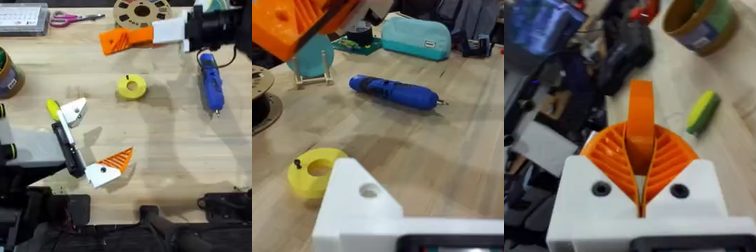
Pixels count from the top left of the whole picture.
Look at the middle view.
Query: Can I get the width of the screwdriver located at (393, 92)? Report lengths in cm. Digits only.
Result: 4.5
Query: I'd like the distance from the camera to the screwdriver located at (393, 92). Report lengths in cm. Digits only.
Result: 53.1
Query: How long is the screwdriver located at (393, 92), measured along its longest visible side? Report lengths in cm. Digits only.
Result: 21.3
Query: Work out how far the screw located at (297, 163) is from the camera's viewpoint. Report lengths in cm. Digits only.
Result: 36.4
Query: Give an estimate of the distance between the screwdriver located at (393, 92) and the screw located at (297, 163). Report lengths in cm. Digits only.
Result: 24.6
